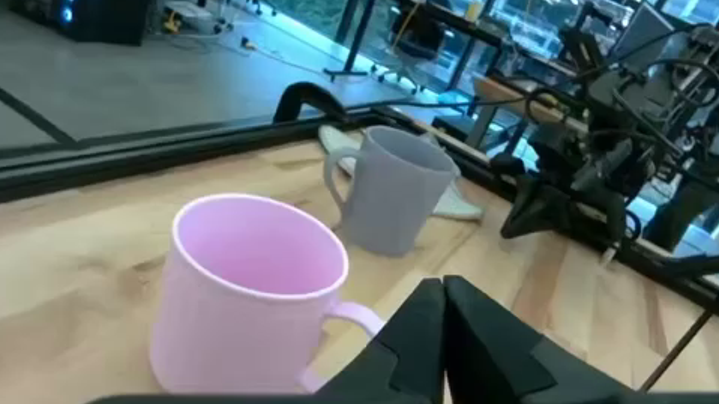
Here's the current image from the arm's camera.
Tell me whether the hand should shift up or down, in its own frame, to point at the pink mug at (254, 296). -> down
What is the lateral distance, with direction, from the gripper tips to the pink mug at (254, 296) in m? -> left 0.069m
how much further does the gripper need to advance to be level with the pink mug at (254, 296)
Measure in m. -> around 0.082m
